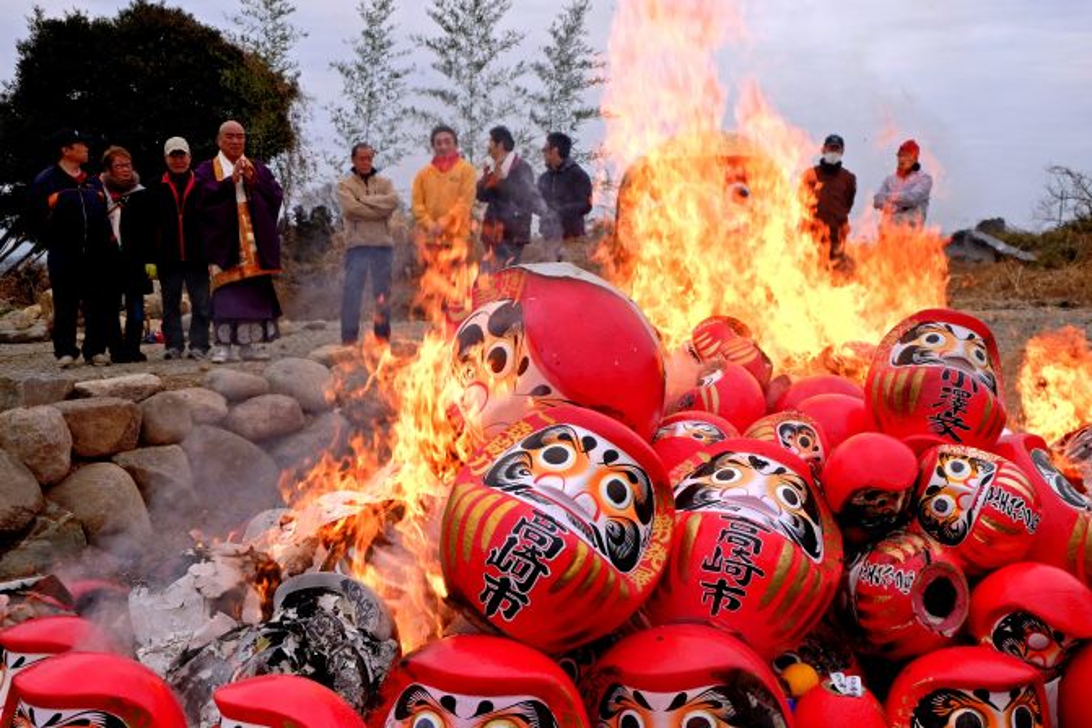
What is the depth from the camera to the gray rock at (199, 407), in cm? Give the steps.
Edges: (172, 391), (228, 413)
True size across the view ≈ 42.8 cm
Apparent size = sqrt((228 - 172)^2 + (413 - 391)^2) = 60 px
Focal length ≈ 1000 px
Distance from the camera = focal length * true size / apparent size = 1000 * 42.8 / 60 = 713.3 cm
